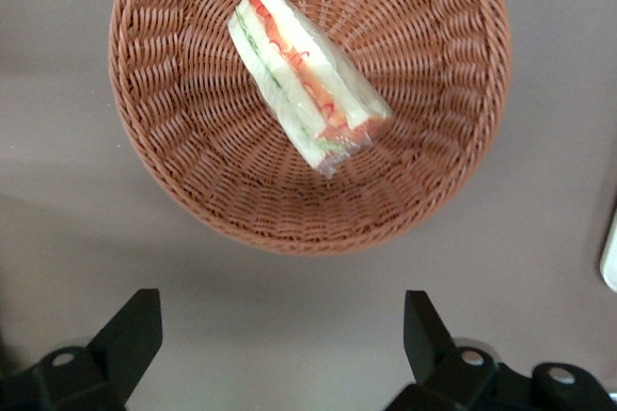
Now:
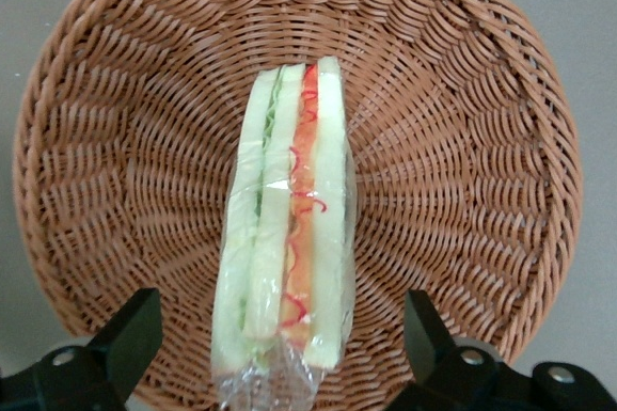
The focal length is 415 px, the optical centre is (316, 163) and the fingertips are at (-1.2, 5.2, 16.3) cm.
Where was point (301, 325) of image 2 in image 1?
[336, 111]
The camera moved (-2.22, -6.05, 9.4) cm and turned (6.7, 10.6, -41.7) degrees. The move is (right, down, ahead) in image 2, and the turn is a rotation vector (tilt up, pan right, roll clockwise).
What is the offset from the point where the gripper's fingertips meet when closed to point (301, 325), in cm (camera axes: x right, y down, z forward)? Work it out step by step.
Same point in image 1: (336, 111)
Lens distortion: small
With the camera's turn undone = (336, 111) rotated by (-6.7, -10.6, 41.7) degrees = (278, 155)
Shift in y = 155 − 325 = -170 px
Pixels from centre = 155 − 163 = -8 px
Depth = (focal length × move down − pixels from centre × move ahead) ÷ shift = (415 × (-6.05) − (-8) × 9.4) ÷ (-170) = (-2510.75 − (-75.2)) ÷ (-170) = -2435.55 ÷ (-170) = 14.3 cm
Right of the camera = (x − centre x) × depth ÷ focal length = (301 − 316) × 14.3 ÷ 415 = -0.5 cm
Down from the camera = (y − centre y) × depth ÷ focal length = (325 − 163) × 14.3 ÷ 415 = 5.6 cm
From the fingertips = (right, down, depth) − fingertips = (-0.5, 5.6, 14.3) − (-1.2, 5.2, 16.3) = (0.7, 0.4, -2.0) cm
If I closed now, would that point be between the fingertips? yes
